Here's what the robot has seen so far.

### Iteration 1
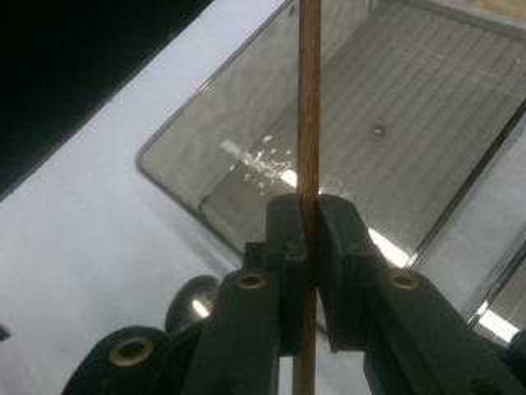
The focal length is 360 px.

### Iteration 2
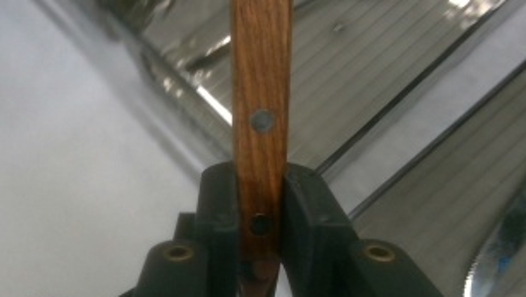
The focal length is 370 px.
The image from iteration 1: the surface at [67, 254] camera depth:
29 cm
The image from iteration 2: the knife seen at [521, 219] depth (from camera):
22 cm
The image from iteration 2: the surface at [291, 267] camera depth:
8 cm
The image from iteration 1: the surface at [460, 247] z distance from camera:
21 cm
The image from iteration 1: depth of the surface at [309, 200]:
10 cm
